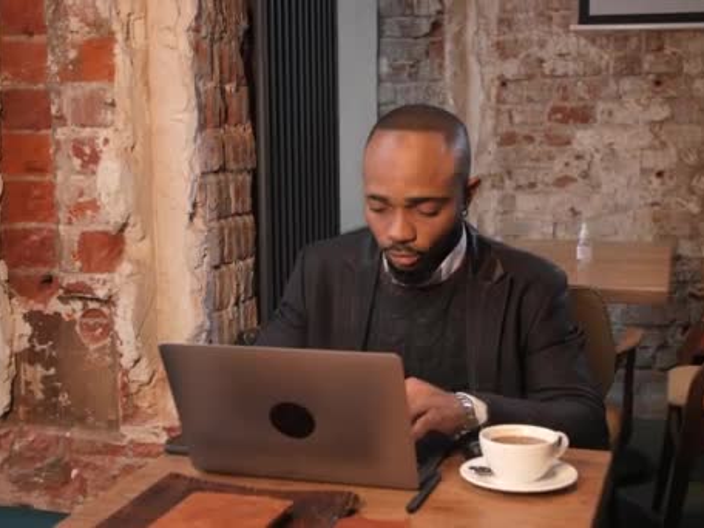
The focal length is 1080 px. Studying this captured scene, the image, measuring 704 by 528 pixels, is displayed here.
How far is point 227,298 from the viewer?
7.09 ft

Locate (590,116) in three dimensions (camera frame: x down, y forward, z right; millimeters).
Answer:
(-642, 4692, 1039)

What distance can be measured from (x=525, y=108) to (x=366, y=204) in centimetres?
310

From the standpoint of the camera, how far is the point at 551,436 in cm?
144

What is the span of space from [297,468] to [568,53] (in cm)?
362

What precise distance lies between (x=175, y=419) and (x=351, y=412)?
824mm

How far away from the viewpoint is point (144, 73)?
2.02 m

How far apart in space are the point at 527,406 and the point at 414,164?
0.43 metres

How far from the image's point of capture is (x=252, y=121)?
7.33 ft

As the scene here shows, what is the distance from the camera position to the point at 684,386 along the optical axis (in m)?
3.33

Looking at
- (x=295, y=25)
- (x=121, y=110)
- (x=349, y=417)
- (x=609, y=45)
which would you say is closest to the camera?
(x=349, y=417)

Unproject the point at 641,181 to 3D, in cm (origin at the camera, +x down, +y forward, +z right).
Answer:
(-36, 467, 126)

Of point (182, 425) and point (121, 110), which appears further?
point (121, 110)

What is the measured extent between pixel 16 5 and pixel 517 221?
124 inches

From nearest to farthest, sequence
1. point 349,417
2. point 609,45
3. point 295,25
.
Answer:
point 349,417 < point 295,25 < point 609,45

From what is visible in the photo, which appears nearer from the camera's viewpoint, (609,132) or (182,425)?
(182,425)

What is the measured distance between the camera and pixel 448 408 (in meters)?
1.52

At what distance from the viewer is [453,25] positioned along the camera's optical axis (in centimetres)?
487

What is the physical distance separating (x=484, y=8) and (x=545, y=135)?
626 millimetres

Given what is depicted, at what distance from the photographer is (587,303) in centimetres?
241

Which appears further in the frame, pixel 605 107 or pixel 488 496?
pixel 605 107

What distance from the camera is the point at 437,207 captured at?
178cm

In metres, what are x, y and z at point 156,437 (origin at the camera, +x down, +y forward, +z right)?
(0.33, 2.07, -0.37)
